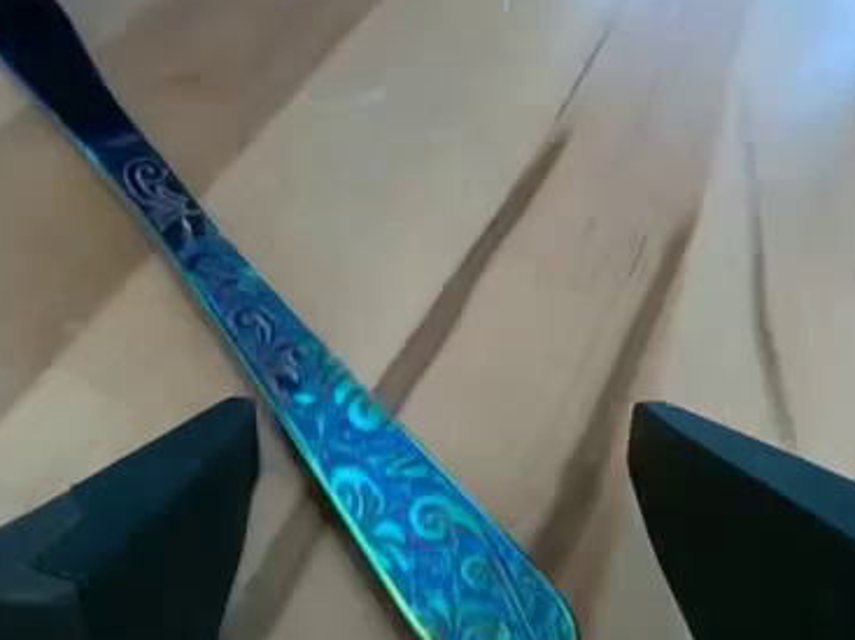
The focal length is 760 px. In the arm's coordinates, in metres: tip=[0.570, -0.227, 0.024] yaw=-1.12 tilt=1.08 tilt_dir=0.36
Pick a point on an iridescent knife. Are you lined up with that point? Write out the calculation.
Iridescent knife: pixel (485, 613)
Where the gripper would land if lowered vertically: (412, 469)
Offset right in the image: about 0.010 m
Offset up in the image: about -0.020 m
Image right, in the arm's axes = (cos(yaw), sin(yaw)) = (cos(-1.12), sin(-1.12)) = (0.436, -0.900)
Image up, in the arm's axes = (-sin(yaw), cos(yaw)) = (0.900, 0.436)
Move = offset right * image right + offset up * image up = 0.010 * (0.436, -0.900) + (-0.020) * (0.900, 0.436) = (-0.014, -0.018) m
Target = tip + move = (0.570, -0.227) + (-0.014, -0.018) = (0.556, -0.245) m
Distance to move = sqrt((-0.014)^2 + (-0.018)^2) = 0.023 m
Lined up (within 0.02 m)? 0.023 >= 0.02, so no
